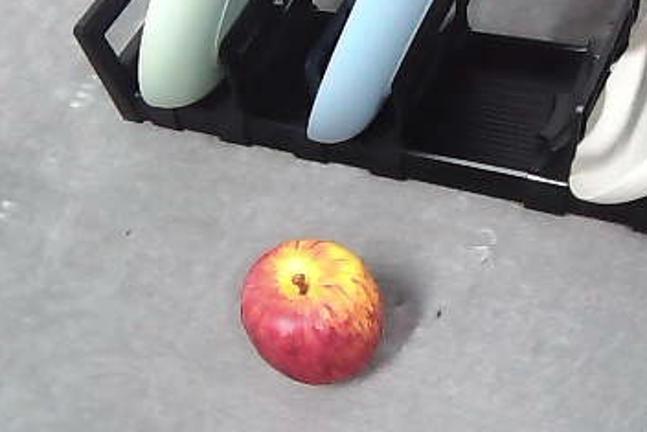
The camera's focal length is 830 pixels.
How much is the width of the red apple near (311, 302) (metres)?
0.072 metres, roughly.
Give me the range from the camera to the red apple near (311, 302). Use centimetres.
It's about 40.6 centimetres away.
